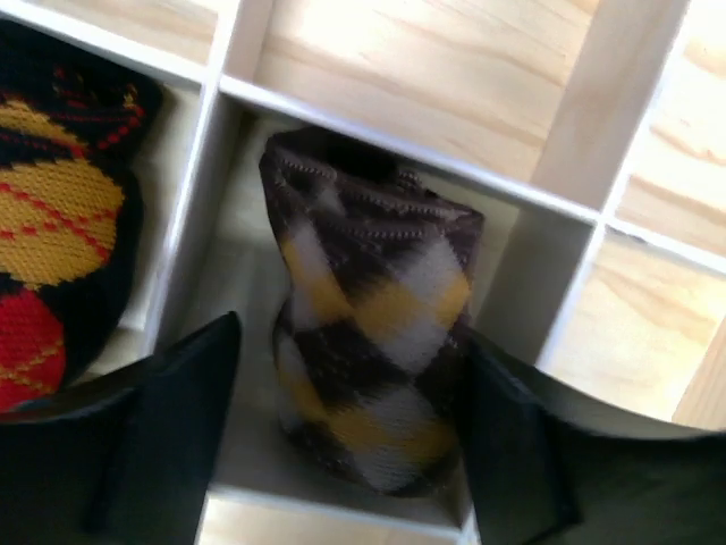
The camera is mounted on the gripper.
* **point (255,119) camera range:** 14.5cm
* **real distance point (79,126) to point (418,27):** 10.4cm
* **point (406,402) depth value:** 11.3cm
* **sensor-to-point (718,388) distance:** 19.1cm
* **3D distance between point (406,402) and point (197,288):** 8.6cm
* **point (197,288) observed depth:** 15.5cm
